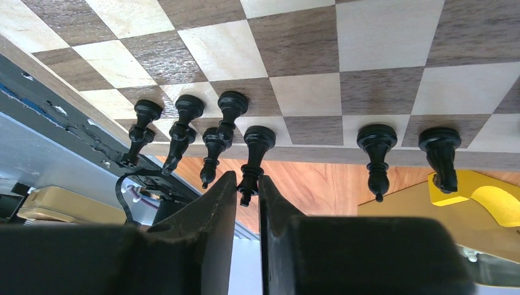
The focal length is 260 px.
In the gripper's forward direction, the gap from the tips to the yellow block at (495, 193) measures 2 centimeters.
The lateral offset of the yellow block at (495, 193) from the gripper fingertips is 19 centimeters right.
